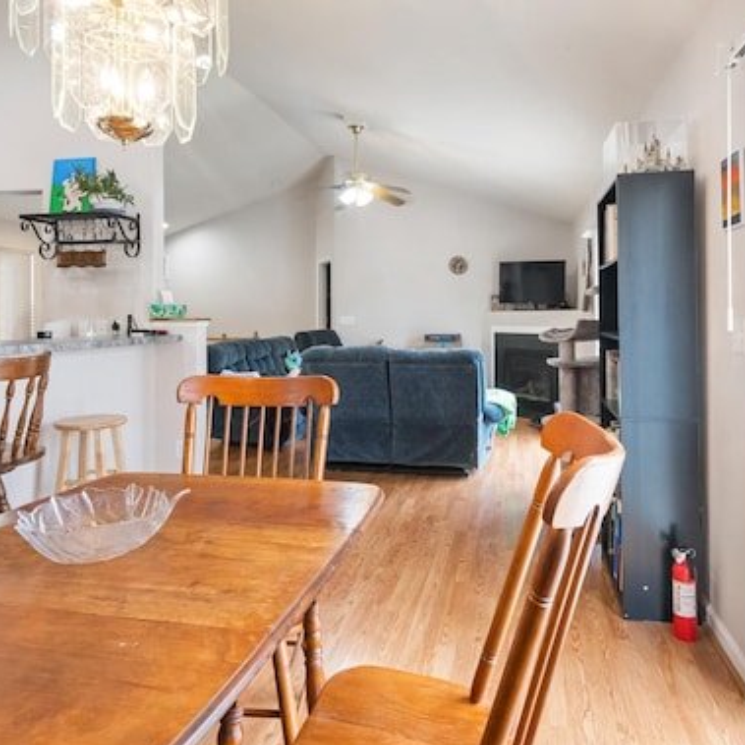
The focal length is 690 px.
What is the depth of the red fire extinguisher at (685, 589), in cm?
248.4
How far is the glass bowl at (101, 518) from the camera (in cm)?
129.1
